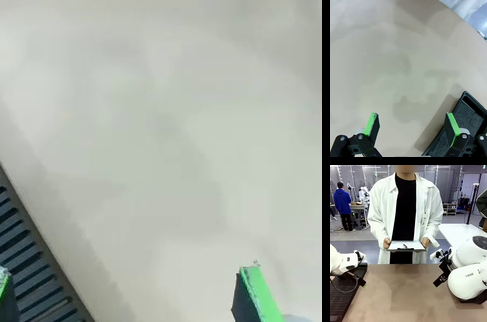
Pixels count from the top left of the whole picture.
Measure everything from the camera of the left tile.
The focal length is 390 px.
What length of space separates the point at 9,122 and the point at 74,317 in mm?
139

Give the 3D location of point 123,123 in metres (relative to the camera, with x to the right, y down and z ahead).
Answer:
(-0.025, -0.025, 0.260)

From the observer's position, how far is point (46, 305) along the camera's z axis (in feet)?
0.721

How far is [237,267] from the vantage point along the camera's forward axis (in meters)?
0.247

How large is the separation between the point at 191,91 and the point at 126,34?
0.063m

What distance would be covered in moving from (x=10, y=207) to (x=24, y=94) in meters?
0.082

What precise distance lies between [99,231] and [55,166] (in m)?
0.052

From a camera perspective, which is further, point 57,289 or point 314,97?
point 314,97

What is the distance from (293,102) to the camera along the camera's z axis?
0.868 feet

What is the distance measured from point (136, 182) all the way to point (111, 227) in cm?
3.3

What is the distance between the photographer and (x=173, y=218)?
0.822 ft

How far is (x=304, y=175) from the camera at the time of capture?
257mm

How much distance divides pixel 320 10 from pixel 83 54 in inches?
7.33

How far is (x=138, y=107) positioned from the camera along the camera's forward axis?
0.262 meters

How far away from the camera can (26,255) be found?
0.225 m

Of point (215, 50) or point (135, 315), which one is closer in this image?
point (135, 315)

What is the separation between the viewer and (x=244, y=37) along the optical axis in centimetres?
27.1

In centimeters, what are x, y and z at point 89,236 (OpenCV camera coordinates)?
(-4.6, 4.9, 24.7)

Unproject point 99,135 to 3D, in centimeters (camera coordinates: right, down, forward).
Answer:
(-4.1, -1.7, 25.8)

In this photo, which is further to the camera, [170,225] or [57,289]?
[170,225]

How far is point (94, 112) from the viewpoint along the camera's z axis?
26.0 cm
